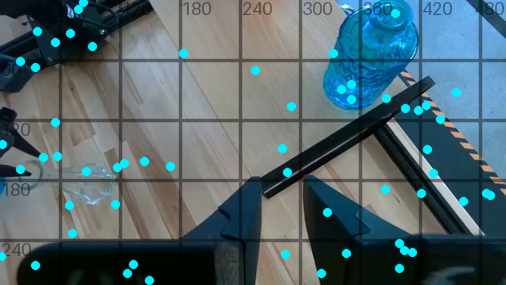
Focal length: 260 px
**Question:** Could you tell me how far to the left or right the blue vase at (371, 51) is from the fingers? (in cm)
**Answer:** 7.6 to the right

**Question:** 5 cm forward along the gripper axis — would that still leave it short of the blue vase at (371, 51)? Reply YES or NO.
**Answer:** YES

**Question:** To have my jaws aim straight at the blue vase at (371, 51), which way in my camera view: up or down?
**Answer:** up

